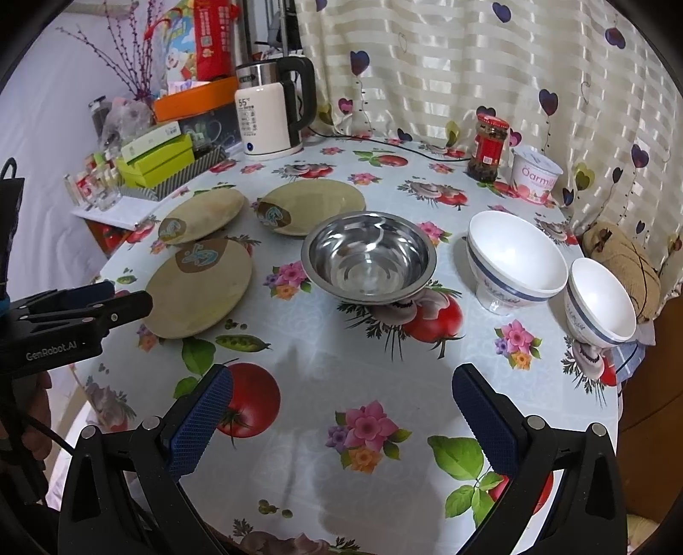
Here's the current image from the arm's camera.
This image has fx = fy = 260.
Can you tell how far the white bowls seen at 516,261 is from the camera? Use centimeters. 23.5 cm
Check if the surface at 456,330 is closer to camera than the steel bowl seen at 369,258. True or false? true
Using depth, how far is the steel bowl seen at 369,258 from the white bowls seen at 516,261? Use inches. 6.6 in
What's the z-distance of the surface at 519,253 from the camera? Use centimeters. 23.2 cm
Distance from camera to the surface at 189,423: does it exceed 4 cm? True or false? true
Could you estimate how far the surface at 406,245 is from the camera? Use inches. 10.7 in
